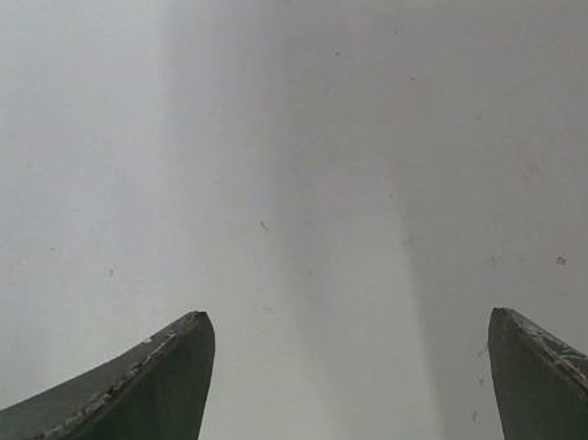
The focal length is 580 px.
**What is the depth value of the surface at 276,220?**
I'd say 11.6 in.

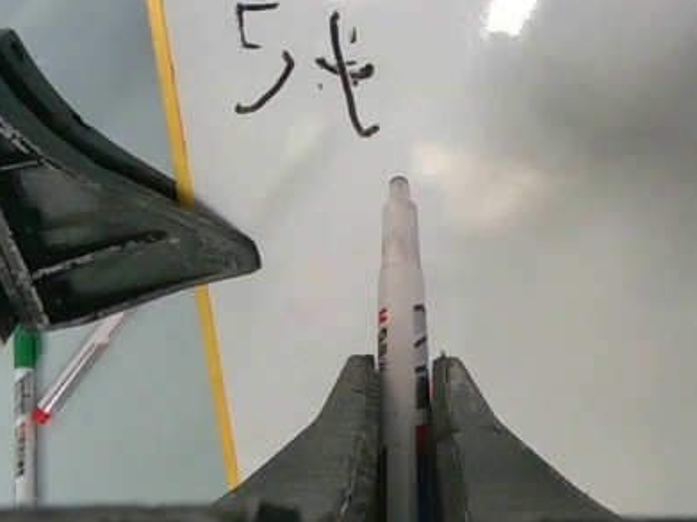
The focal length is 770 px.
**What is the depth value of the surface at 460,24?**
I'd say 9.3 in.

